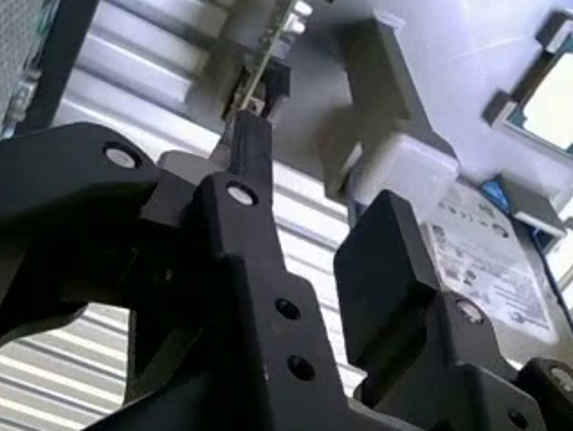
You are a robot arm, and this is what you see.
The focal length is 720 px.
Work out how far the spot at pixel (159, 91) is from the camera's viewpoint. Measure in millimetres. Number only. 371
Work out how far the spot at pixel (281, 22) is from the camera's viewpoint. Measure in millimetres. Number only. 271
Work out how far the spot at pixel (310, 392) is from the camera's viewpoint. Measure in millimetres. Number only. 76
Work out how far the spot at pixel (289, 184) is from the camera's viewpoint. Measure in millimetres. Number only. 401
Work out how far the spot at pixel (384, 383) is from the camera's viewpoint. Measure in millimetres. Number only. 122
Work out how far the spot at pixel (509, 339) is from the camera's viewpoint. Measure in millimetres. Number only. 282
